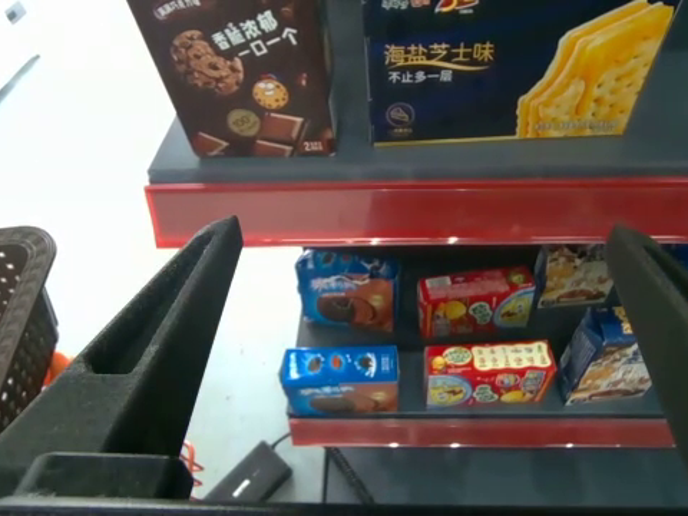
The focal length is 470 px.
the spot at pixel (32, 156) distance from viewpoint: 1846mm
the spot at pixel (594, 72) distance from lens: 243mm
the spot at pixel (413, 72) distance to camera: 249mm
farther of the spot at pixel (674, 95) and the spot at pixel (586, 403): The spot at pixel (586, 403)
